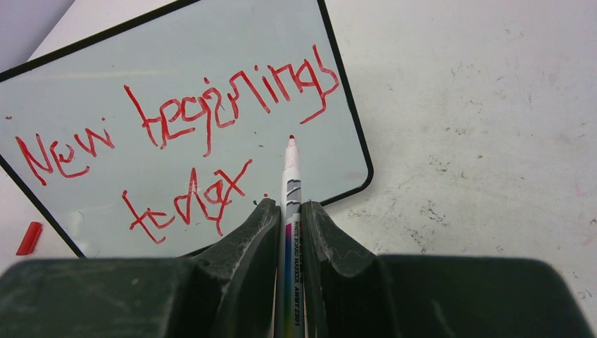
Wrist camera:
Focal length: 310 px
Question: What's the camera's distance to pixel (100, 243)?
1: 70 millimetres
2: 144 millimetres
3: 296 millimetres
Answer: 3

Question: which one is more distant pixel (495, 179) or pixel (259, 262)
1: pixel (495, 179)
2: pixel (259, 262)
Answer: 1

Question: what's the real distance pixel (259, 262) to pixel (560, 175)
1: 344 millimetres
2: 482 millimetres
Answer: 1

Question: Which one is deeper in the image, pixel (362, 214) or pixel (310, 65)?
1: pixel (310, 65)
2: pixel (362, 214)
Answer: 2

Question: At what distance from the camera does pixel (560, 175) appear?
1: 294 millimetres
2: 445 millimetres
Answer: 1

